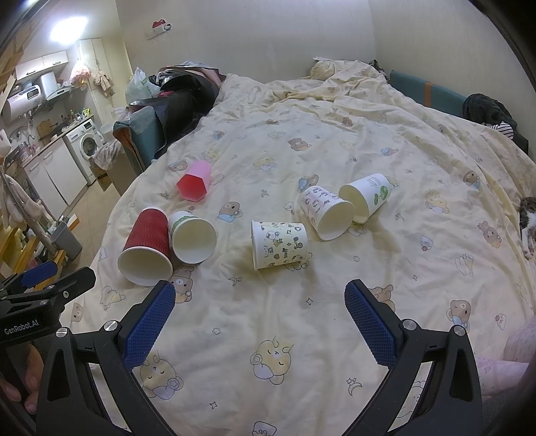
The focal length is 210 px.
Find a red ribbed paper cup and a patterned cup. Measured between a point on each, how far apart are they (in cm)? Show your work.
Red ribbed paper cup: at (144, 261), depth ≈ 26.3 cm
Patterned cup: at (278, 242), depth ≈ 25.7 cm
Offset in the image plane ≈ 19.3 cm
Depth offset = 26.3 - 25.7 = 0.6 cm
Straight-line distance = √(offset in the image plane² + depth offset²) = √(19.3² + 0.6²) = 19.3 cm
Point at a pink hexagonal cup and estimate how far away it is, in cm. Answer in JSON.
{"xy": [192, 186], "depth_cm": 41.1}
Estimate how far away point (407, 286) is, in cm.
21.6
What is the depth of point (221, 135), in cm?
61.3
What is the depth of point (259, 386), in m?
0.168
